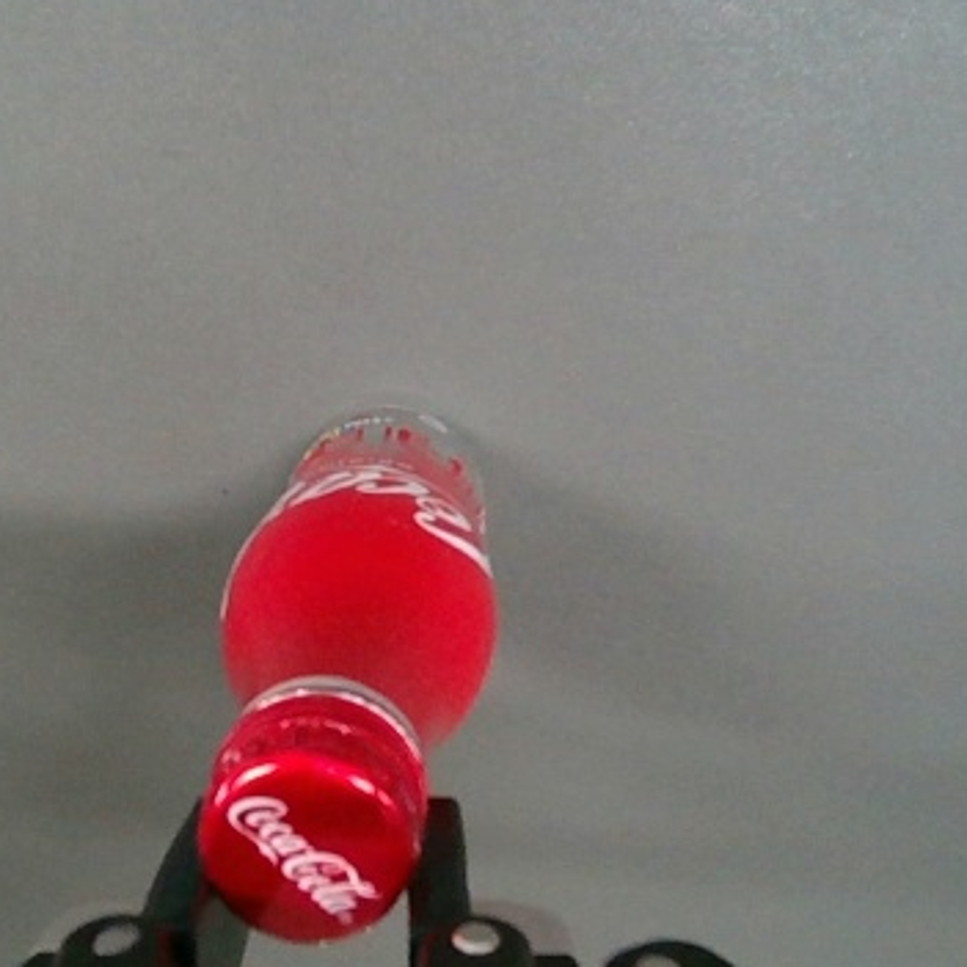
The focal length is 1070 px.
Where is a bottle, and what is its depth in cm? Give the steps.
Position in the image: (359, 615)
Opposite edges: (224, 663), (479, 689)
Size in pixels = √((479 - 224)² + (689 - 663)²) = 256 px
True size ≈ 4.3 cm
Distance from the camera = focal length · true size / size in pixels = 1070 · 4.3 / 256 = 18.0 cm
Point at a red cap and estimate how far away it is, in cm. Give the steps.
Position in the image: (312, 825)
Opposite edges: (275, 932), (357, 686)
Size in pixels = √((357 - 275)² + (932 - 686)²) = 259 px
True size ≈ 3.1 cm
Distance from the camera = focal length · true size / size in pixels = 1070 · 3.1 / 259 = 12.8 cm
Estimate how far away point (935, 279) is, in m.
0.28
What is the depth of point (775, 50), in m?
0.27
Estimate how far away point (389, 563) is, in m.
0.17
